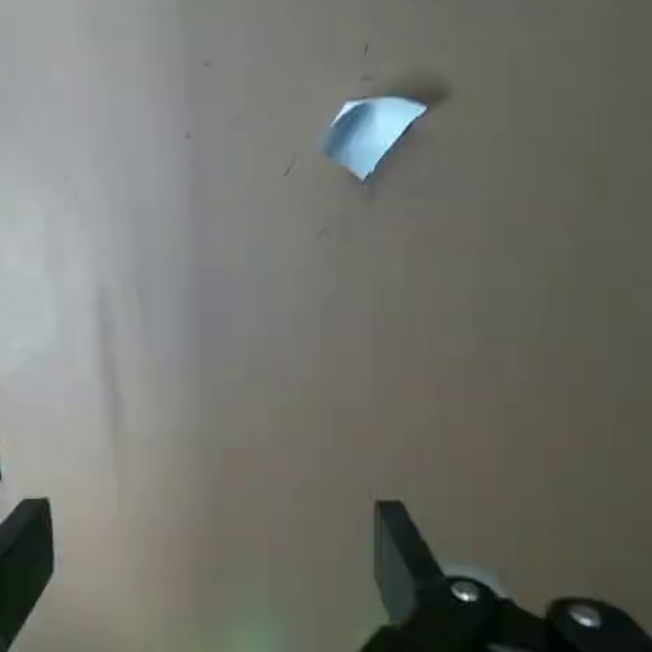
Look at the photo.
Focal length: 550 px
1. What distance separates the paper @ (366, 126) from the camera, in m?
~0.412 meters
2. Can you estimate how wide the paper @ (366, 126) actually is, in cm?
~6.1 centimeters
